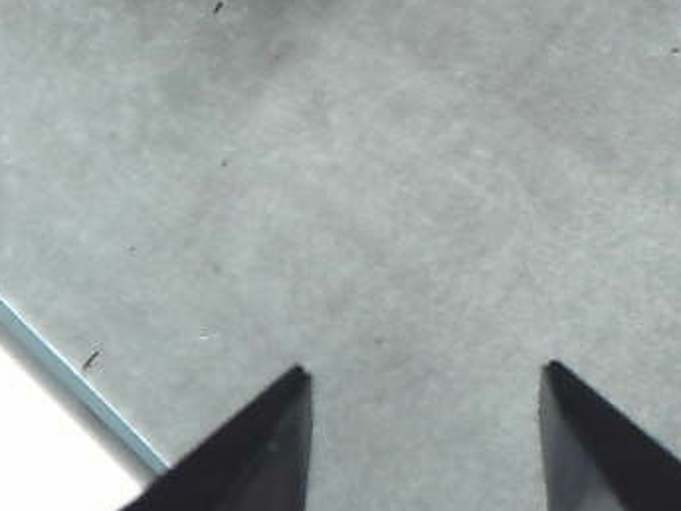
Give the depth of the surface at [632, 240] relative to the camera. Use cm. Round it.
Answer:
29 centimeters
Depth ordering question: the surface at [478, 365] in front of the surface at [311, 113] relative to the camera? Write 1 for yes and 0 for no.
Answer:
1
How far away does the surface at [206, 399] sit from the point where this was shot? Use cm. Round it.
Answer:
34 centimeters
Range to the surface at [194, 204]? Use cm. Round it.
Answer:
37 centimeters
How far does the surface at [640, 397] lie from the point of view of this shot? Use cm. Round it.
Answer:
28 centimeters
